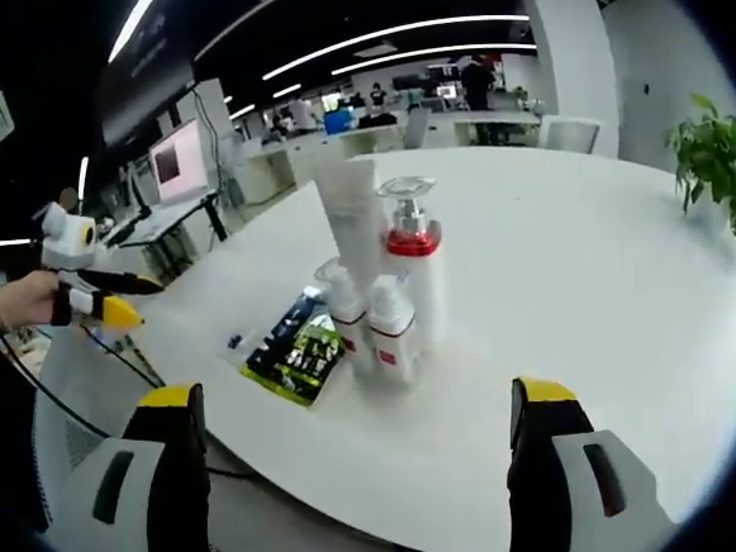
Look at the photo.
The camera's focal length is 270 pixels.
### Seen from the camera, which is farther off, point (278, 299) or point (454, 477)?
Point (278, 299).

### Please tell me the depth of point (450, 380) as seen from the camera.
9.1 inches.

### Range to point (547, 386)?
3.2 inches.

